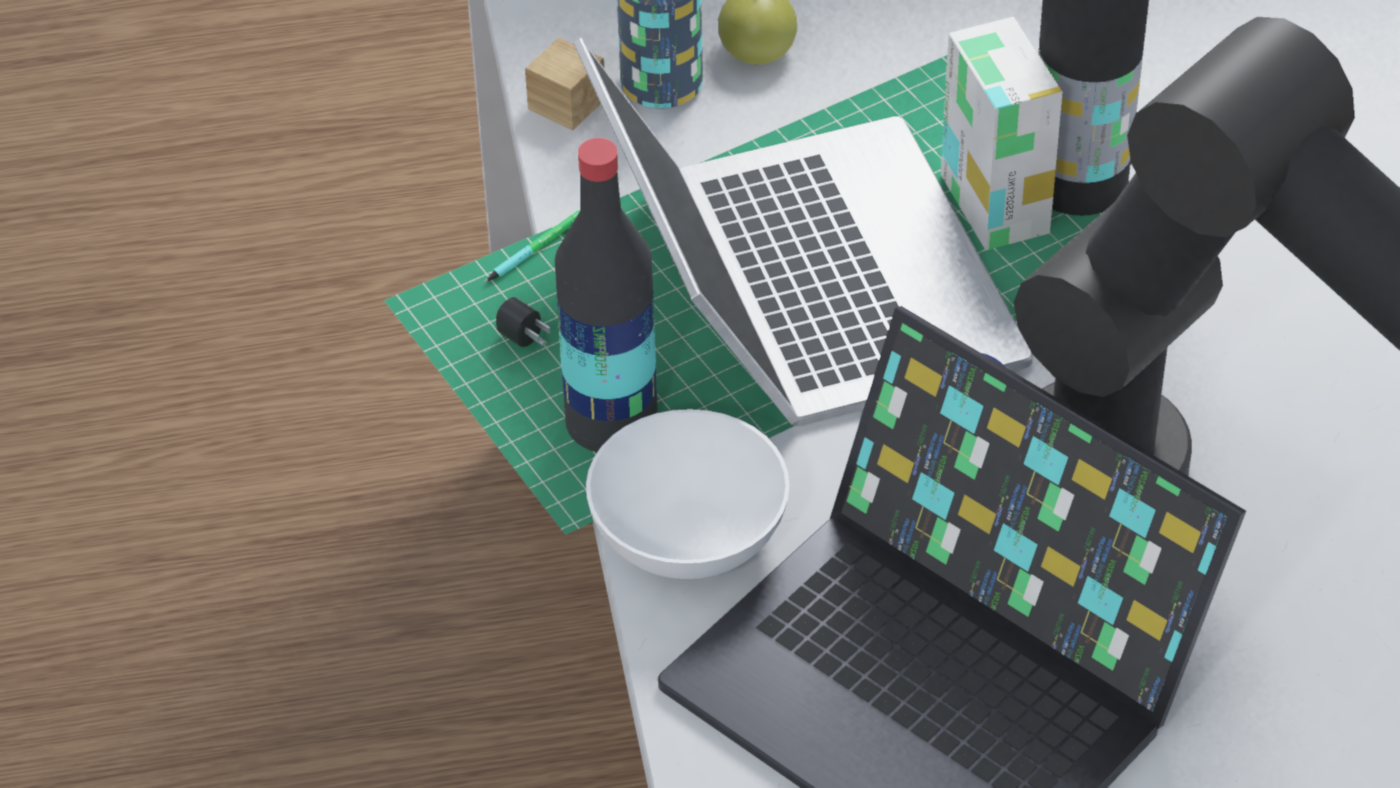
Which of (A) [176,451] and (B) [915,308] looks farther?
(A) [176,451]

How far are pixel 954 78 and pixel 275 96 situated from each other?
1451 mm

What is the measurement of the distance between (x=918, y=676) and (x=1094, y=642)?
0.14 metres

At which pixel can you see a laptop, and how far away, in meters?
(815,253), 2.798 meters

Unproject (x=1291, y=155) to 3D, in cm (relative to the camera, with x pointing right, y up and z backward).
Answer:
(40.7, 16.4, -225.4)

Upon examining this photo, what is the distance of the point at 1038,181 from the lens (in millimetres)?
2775

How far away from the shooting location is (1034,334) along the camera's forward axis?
2.50 metres

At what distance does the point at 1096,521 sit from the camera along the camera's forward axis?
244.0 centimetres

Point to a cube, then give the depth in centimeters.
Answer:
(560, 85), 289.3 centimeters

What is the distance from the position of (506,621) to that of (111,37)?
3.536 feet

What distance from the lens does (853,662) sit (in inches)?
98.42

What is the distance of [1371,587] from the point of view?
8.395 ft

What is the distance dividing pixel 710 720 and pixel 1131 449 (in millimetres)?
376

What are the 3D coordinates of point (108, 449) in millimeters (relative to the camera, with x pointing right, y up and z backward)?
(-655, -62, -3632)

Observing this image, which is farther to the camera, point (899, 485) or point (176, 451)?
point (176, 451)

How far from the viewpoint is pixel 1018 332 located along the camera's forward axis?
2733mm

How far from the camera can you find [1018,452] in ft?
8.10

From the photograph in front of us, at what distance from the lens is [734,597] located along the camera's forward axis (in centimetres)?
256.1

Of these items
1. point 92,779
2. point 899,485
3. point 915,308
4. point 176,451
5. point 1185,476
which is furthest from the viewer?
point 176,451
